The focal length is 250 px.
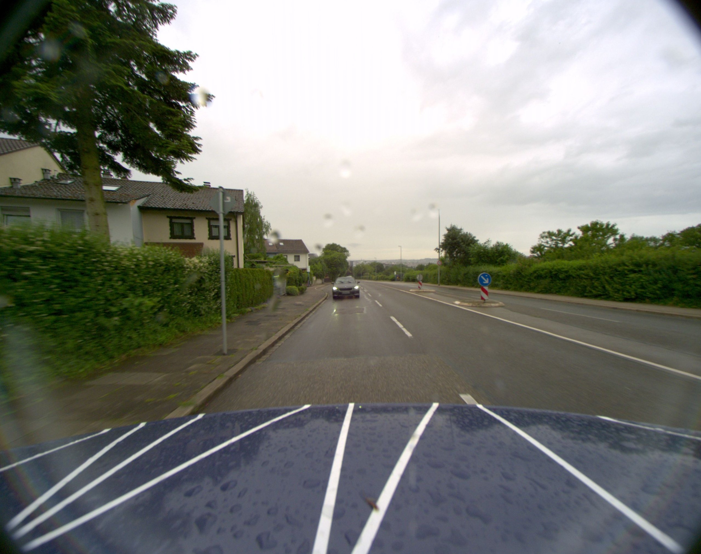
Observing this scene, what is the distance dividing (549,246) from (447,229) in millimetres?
11365

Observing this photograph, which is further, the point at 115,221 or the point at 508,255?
the point at 508,255

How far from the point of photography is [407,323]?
8.25 meters

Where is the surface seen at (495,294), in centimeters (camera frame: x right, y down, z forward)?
(1125, 138, 1921)

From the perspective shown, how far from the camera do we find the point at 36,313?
10.9ft

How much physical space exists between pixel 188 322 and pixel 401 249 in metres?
68.3

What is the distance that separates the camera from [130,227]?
1491cm

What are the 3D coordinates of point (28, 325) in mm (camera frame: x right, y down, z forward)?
(-4193, 627, 3268)

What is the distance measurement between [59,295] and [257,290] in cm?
779

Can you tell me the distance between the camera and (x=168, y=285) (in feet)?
18.8

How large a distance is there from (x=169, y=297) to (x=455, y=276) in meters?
30.5

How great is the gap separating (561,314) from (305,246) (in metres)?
46.8

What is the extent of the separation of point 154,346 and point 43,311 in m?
1.89

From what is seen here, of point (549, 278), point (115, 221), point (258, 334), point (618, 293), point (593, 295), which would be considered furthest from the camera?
point (549, 278)

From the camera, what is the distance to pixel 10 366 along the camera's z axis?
3.09m

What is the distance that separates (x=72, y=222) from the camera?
14.0m

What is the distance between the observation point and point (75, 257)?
388cm

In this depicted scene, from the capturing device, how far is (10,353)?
10.2ft

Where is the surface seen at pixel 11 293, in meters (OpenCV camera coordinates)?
(-4.54, 0.22, 3.36)

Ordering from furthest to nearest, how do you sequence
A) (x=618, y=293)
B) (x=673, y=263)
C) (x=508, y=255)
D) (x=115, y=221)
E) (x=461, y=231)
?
(x=461, y=231), (x=508, y=255), (x=115, y=221), (x=618, y=293), (x=673, y=263)

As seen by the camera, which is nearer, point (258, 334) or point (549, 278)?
point (258, 334)

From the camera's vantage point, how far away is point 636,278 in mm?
11566
